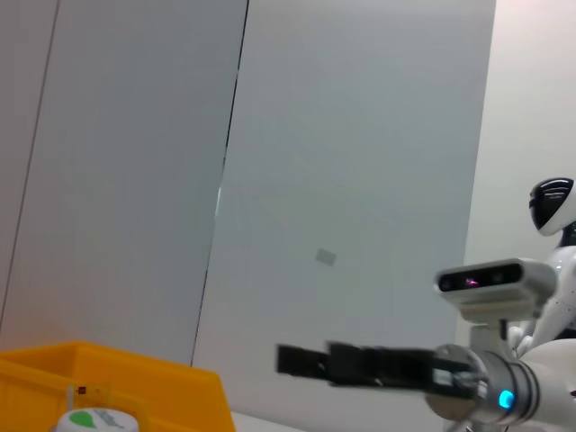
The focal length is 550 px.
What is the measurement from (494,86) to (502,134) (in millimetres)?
227

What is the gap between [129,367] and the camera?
603mm

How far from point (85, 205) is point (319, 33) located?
1.582 feet

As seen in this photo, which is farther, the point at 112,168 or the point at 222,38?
the point at 222,38

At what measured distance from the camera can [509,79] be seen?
2534 mm

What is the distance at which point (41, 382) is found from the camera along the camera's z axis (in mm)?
487

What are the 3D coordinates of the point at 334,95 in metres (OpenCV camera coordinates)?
(0.083, -0.196, 0.877)

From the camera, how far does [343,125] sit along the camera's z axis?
86.9 cm

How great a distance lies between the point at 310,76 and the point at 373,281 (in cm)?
34.5

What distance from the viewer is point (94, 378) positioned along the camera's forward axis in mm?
613

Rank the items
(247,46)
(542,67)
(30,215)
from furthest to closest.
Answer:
(542,67), (247,46), (30,215)

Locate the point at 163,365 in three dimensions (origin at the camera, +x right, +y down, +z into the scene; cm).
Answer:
(-12.8, 15.9, 59.3)

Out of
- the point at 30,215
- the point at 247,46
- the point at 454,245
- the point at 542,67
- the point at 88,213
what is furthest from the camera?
the point at 542,67

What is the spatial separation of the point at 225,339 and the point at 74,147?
0.425 m

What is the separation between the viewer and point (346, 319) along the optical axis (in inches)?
33.17

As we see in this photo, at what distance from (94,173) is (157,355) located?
31.5 cm

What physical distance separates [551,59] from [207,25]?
7.117 ft

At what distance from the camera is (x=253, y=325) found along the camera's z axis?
883mm

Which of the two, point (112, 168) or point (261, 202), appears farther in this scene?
point (261, 202)

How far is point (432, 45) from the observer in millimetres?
841

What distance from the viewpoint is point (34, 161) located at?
0.551 m

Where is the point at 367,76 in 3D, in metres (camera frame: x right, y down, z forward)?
(0.134, -0.223, 0.864)
